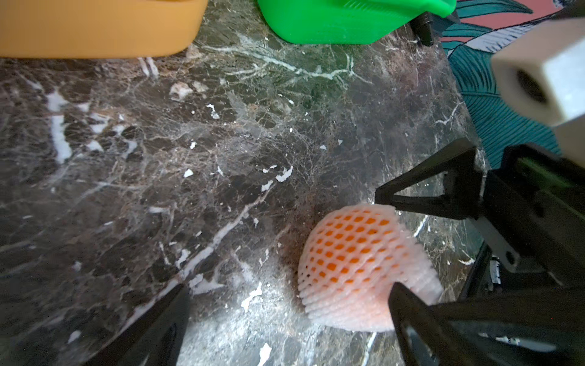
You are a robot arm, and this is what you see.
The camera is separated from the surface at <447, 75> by 0.46 metres.
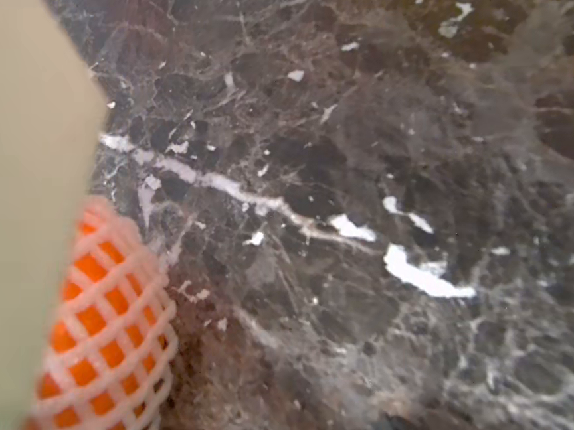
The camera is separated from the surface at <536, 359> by 0.11 metres.
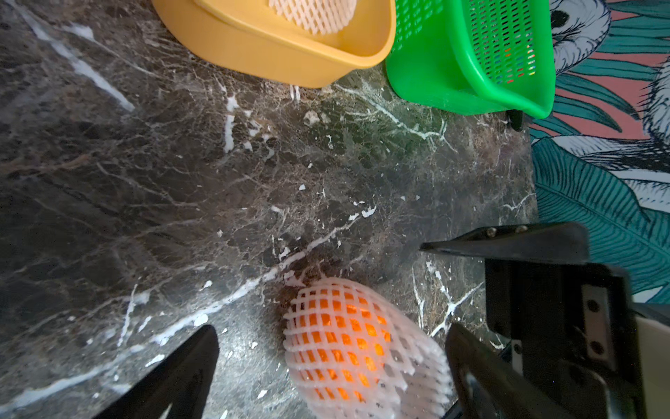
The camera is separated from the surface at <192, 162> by 0.15 metres.
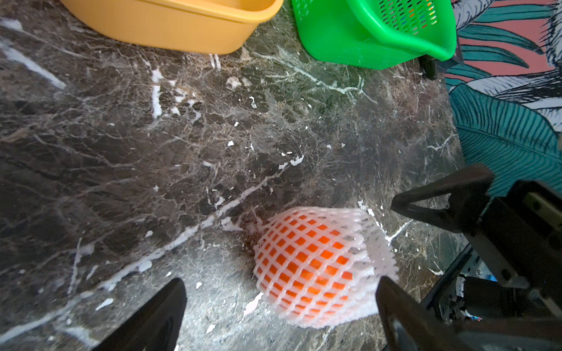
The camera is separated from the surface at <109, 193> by 0.14 metres.
